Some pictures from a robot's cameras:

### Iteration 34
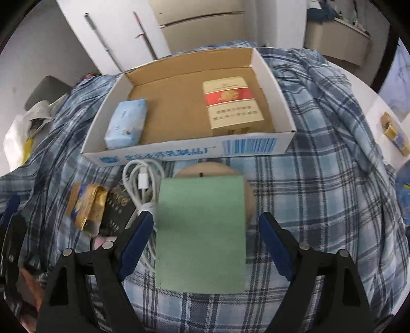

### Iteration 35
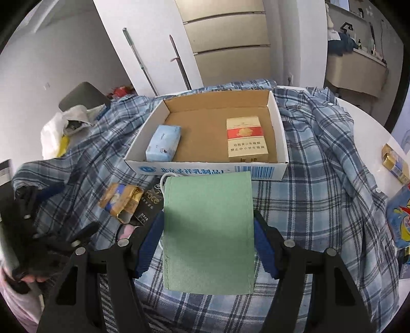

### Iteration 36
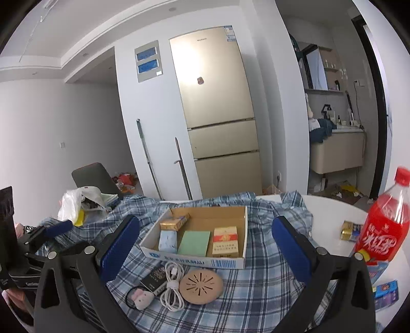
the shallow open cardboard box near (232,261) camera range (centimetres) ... 26
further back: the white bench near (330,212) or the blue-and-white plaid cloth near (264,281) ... white bench
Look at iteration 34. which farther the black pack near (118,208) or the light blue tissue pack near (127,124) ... light blue tissue pack
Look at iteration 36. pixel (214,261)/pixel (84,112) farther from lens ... pixel (84,112)
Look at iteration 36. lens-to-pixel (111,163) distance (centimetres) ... 298
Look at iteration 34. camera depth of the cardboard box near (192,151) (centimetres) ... 15
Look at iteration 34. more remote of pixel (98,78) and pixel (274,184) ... pixel (98,78)
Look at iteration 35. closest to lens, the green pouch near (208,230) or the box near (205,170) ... green pouch
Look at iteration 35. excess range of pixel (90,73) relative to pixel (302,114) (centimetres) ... 168
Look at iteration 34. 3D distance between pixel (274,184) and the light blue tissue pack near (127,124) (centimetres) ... 18
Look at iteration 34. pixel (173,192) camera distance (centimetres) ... 13
